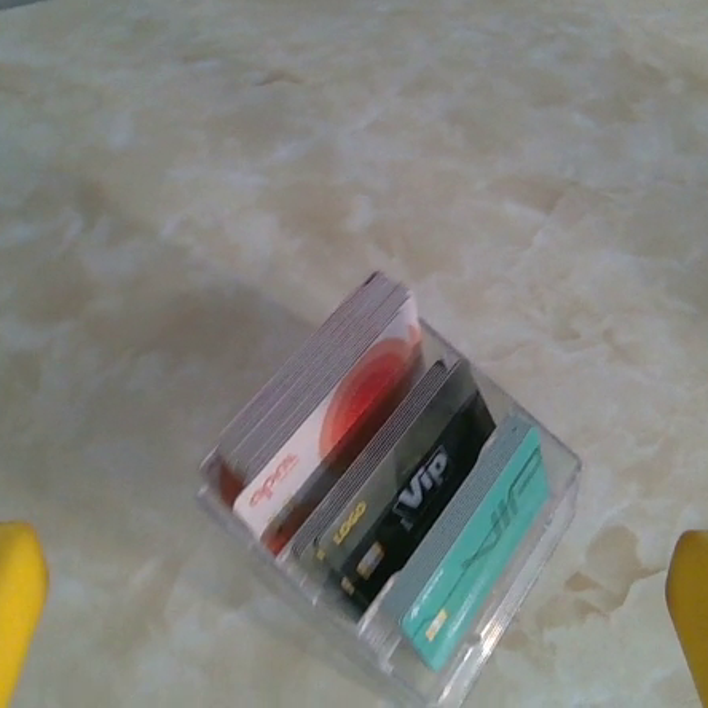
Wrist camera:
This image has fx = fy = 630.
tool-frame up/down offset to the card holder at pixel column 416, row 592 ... Down by 9 cm.
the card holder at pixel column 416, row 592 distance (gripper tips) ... 12 cm.
